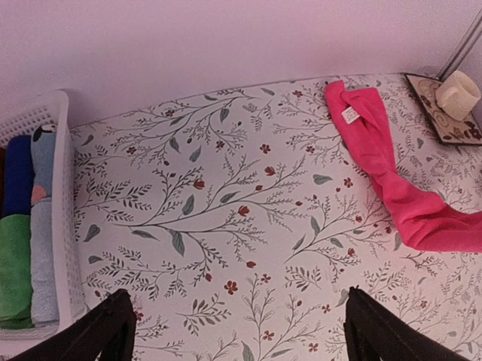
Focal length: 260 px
Compute the left/right, up/down and forward/back components of the move to the basket at 49,108, in the hand frame. (in cm) No need to be exact.
left 29, up 5, forward 26

How much does the wrist need to advance for the fingertips to be even with the towel at 429,225? (in cm) No need to be exact. Just the number.
17

Is the target, the towel at 429,225, left or right of where the fingers are?
right

